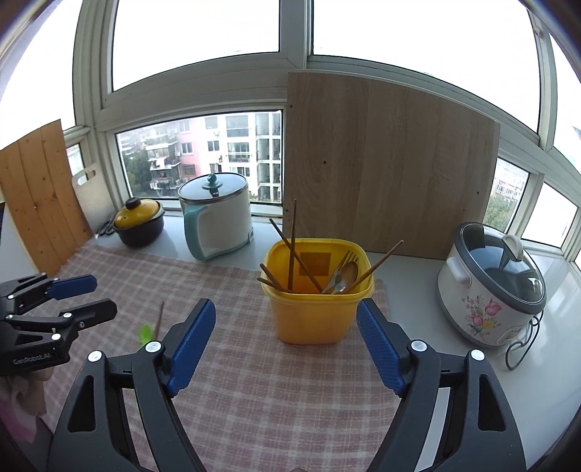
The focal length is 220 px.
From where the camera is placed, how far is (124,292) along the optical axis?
0.404 meters

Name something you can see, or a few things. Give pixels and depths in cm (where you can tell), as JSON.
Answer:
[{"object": "floral rice cooker", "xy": [494, 287]}, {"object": "spoon", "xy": [345, 276], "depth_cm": 33.0}, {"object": "yellow utensil bin", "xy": [316, 309], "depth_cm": 26.1}]

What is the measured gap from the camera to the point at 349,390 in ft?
0.888

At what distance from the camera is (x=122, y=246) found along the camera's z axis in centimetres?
53.8

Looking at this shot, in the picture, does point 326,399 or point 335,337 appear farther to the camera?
point 335,337

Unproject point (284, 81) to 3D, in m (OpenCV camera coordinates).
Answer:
(-0.005, -0.358, 0.407)

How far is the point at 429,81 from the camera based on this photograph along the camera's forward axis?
37.0 centimetres

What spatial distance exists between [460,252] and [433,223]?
0.183 metres

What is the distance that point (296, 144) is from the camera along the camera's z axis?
457 millimetres

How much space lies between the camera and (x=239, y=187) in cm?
47.8

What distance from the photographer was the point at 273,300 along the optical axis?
27.2 centimetres

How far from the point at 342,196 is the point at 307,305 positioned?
0.313 m

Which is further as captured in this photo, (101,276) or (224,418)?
(101,276)

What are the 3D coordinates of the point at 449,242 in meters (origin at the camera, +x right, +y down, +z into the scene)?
(0.437, 0.003, 0.483)

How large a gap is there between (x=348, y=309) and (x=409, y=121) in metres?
0.410

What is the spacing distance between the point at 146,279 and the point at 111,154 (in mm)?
541

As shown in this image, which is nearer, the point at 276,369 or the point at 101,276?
the point at 276,369

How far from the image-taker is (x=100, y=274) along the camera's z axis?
43.8cm
